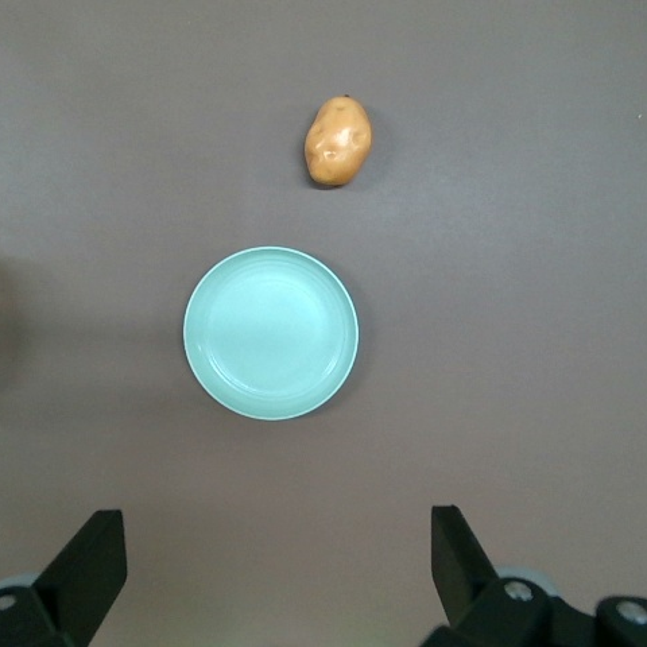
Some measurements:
Along the direction of approach, how far does the orange potato @ 337,140 lie ahead of the tips? 0.402 m
Move the jaws to point at the orange potato @ 337,140: how far each way? 0.030 m right, 0.191 m up
Are the gripper fingertips closer than 0.6 m to the pale green plate @ 270,334? (yes/no) yes
